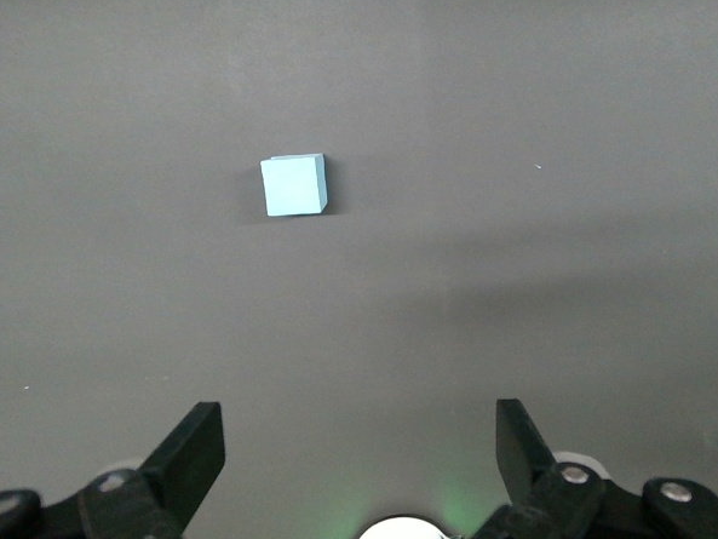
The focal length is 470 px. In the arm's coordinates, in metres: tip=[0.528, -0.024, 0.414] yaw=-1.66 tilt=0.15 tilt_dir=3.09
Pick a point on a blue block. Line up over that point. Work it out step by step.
Blue block: at (293, 185)
Spot straight below the gripper: (380, 223)
Offset right in the picture ≈ -0.091 m
Offset up in the picture ≈ 0.053 m
Picture right, in the arm's axes = (cos(yaw), sin(yaw)) = (cos(-1.66), sin(-1.66)) = (-0.089, -0.996)
Picture up, in the arm's axes = (-sin(yaw), cos(yaw)) = (0.996, -0.089)
Move = offset right * picture right + offset up * picture up = -0.091 * (-0.089, -0.996) + 0.053 * (0.996, -0.089) = (0.061, 0.086) m
Target = tip + move = (0.528, -0.024) + (0.061, 0.086) = (0.589, 0.062) m
Distance to move = sqrt(0.061^2 + 0.086^2) = 0.105 m
Lined up already (within 0.02 m)? 0.105 >= 0.02, so no
